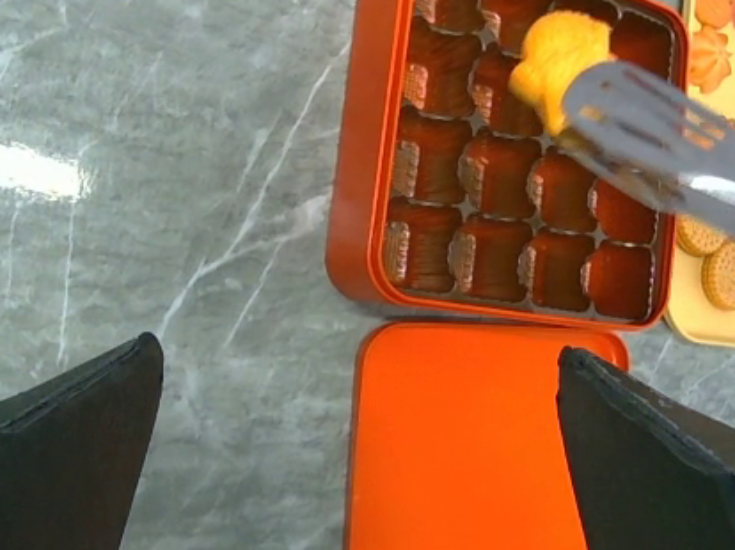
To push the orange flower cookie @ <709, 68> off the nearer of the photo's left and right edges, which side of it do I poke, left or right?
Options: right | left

left

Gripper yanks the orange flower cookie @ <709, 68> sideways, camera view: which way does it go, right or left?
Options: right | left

left

